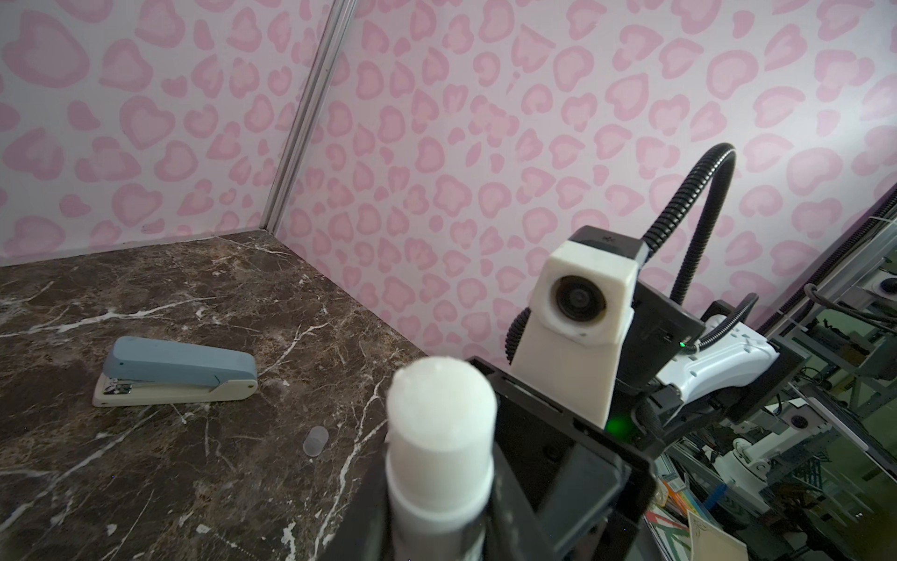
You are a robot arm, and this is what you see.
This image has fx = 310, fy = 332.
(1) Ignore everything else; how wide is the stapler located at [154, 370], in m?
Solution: about 0.070 m
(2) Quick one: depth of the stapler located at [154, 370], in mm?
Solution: about 339 mm
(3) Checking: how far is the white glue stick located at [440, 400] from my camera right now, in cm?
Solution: about 6.7 cm
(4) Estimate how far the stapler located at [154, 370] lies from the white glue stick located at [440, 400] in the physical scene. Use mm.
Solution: about 415 mm
